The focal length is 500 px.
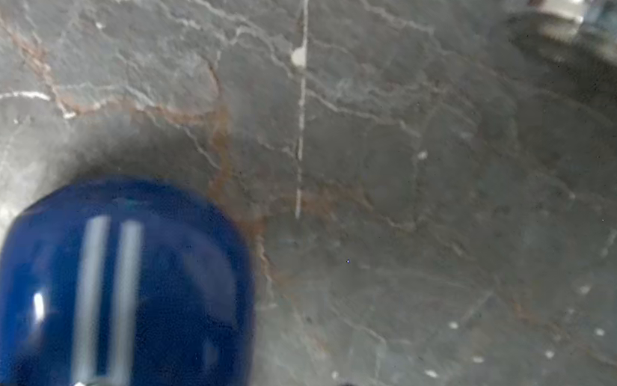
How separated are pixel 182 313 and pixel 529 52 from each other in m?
0.094

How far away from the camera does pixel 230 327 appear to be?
0.345 ft

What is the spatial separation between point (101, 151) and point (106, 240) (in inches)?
1.08

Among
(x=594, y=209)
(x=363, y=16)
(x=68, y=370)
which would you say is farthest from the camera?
(x=594, y=209)

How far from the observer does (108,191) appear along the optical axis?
0.098 meters

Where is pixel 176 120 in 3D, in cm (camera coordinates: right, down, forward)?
(-3.1, -1.6, 11.3)

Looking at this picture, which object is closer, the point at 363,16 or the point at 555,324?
the point at 363,16

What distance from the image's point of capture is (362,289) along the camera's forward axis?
135 mm

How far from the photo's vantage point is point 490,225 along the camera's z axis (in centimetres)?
13.6

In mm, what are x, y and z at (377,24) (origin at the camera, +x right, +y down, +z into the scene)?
(14, -36, 117)

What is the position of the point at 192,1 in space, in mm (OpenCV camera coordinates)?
(-26, -40, 106)

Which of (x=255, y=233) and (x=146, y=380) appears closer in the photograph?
(x=146, y=380)

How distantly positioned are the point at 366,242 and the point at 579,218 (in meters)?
0.050

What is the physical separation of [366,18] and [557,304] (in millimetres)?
82

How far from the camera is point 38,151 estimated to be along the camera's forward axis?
108mm

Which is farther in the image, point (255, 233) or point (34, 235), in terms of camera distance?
point (255, 233)

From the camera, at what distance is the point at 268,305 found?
13.1cm

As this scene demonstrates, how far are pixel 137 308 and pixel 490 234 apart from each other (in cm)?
8.6

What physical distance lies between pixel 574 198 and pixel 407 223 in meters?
0.039

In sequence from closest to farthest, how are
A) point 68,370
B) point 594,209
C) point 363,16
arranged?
point 68,370
point 363,16
point 594,209

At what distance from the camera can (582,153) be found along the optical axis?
0.136 m

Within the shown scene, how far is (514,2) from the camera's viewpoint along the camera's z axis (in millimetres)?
103

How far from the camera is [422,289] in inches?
5.44
